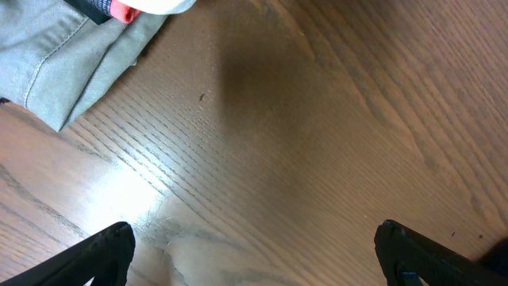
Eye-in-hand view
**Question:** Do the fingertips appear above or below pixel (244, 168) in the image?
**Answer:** below

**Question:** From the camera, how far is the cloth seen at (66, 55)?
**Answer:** about 160 millimeters

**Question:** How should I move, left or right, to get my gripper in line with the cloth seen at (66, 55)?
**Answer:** left

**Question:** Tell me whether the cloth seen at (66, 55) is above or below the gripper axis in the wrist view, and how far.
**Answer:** up: 52 millimeters

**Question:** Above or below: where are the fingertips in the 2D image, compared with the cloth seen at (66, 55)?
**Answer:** below

